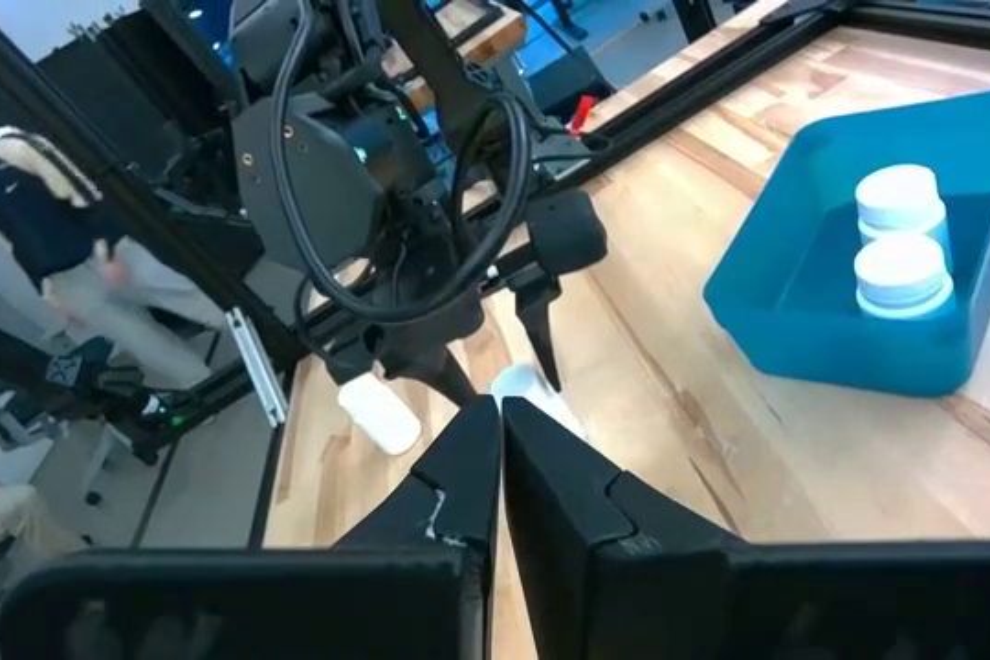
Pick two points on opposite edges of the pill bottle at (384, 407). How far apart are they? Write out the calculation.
Real span ≈ 4.0 cm
Edge pixels: (363, 429), (397, 395)
Span in the image = √((397 − 363)² + (429 − 395)²) = 48 px
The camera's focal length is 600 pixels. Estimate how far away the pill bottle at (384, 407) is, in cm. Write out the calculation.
Depth = focal length × real span ÷ span in the image = 600 × 4.0 ÷ 48 = 50.0 cm
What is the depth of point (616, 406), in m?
0.424
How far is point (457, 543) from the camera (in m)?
0.058
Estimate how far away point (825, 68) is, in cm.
57.9
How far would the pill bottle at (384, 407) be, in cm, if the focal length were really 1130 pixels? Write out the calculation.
Depth = focal length × real span ÷ span in the image = 1130 × 4.0 ÷ 48 = 94.2 cm
